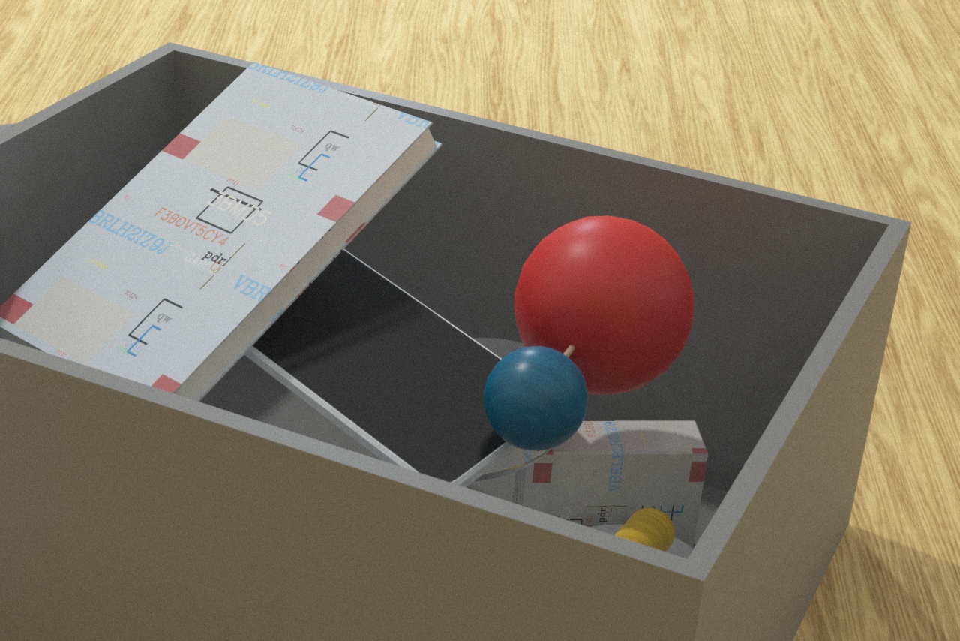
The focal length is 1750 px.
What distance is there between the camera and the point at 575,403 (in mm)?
701

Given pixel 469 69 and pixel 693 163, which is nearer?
pixel 693 163

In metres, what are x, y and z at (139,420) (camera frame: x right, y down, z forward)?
(-0.124, 0.036, 0.635)

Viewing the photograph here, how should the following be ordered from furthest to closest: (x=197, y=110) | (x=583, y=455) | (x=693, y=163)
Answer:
(x=693, y=163) > (x=197, y=110) > (x=583, y=455)

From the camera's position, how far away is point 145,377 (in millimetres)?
733

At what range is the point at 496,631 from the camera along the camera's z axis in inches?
23.82

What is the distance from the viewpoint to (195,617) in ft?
2.19

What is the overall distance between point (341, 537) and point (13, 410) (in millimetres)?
141

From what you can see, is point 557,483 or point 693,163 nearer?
point 557,483

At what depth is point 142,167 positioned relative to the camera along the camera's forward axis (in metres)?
0.92

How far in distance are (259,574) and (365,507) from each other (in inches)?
2.44

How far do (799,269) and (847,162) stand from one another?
475 millimetres

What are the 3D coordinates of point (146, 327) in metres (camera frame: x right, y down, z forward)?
(-0.144, 0.003, 0.755)

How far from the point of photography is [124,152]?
90.5cm

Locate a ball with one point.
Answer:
(535,398)

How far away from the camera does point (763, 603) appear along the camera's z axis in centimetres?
68.7

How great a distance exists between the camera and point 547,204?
86.7 cm

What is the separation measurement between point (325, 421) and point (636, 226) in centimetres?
24.8
